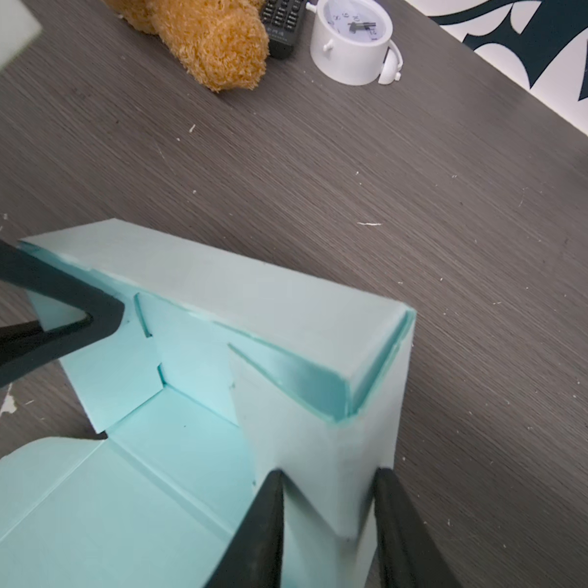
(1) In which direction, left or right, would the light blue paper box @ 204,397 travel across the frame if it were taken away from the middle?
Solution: left
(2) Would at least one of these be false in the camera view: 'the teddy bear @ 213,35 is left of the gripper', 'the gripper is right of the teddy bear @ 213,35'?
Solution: no
